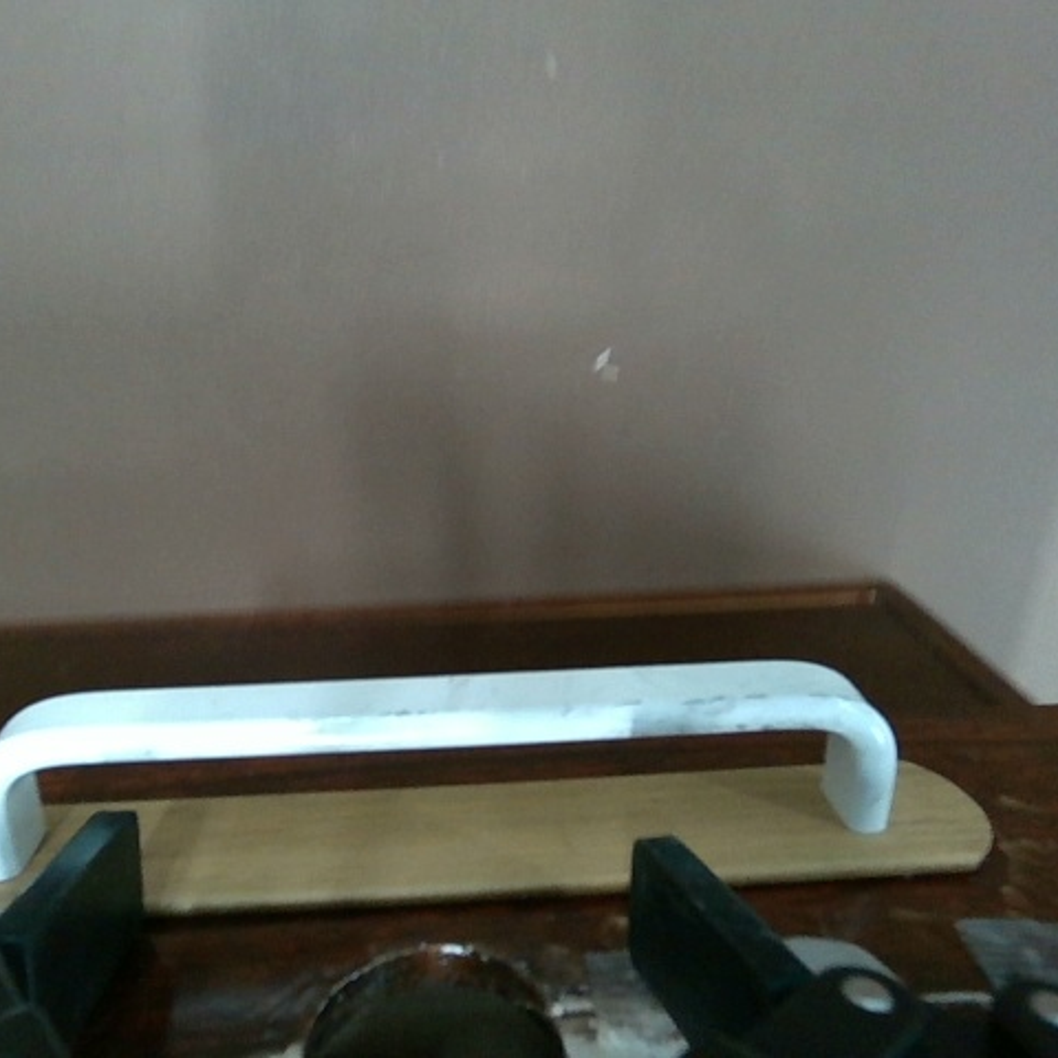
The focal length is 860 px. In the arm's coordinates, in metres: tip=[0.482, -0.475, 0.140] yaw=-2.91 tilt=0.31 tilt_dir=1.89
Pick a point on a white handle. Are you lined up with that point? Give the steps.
White handle: at (739, 695)
Going straight down, the gripper lands at: (392, 861)
Gap right in the picture ≈ 0.066 m
Gap up in the picture ≈ 0.032 m
Picture right, in the arm's axes = (cos(yaw), sin(yaw)) = (cos(-2.91), sin(-2.91)) = (-0.973, -0.230)
Picture up, in the arm's axes = (-sin(yaw), cos(yaw)) = (0.230, -0.973)
Move = gap right · picture right + gap up · picture up = 0.066 · (-0.973, -0.230) + 0.032 · (0.230, -0.973) = (-0.057, -0.046) m
New position = tip + move = (0.482, -0.475) + (-0.057, -0.046) = (0.425, -0.521) m
Length of the move = √((-0.057)² + (-0.046)²) = 0.073 m
Lined up (within 0.02 m)? 0.073 ≥ 0.02, so no
